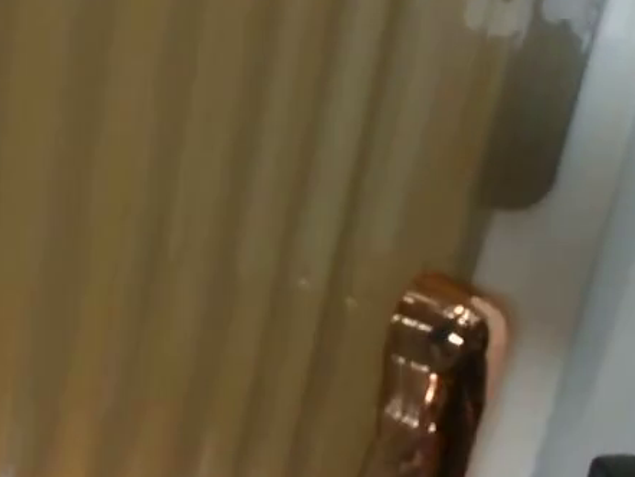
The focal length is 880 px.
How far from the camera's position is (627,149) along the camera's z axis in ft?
0.781

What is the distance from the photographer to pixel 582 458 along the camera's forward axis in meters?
0.245

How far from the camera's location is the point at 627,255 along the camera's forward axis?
0.782 ft

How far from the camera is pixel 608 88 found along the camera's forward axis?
239 millimetres
